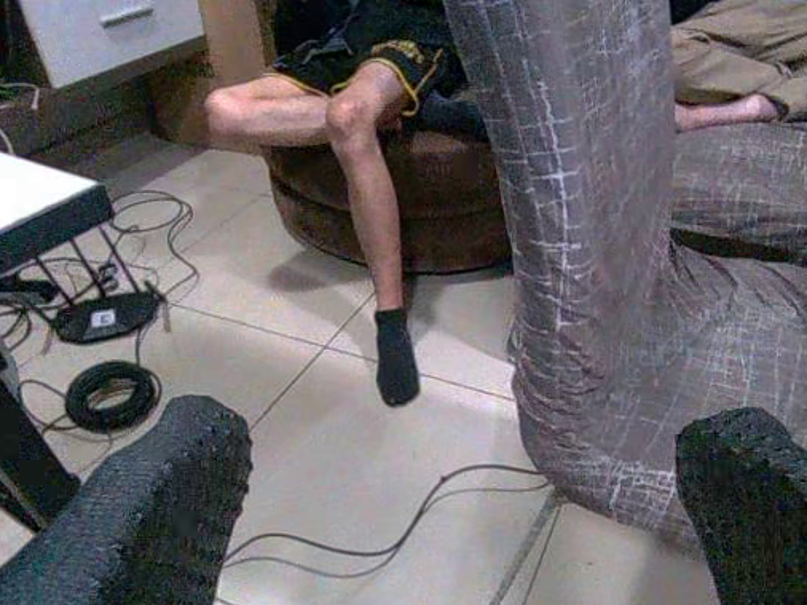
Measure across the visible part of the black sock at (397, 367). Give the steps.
Physical span ≈ 19.9 cm
Endpoints: (396, 308), (399, 406)
Span in the image = √((399 - 396)² + (406 - 308)²) = 98 px
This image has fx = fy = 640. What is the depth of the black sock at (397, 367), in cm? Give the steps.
Distance = focal length · physical span / span in the image = 640 · 19.9 / 98 = 130.0 cm
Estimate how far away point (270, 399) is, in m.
1.229
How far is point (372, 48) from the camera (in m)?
1.330
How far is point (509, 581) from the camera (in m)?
0.797
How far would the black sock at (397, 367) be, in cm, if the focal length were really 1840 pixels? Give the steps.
Distance = focal length · physical span / span in the image = 1840 · 19.9 / 98 = 373.6 cm
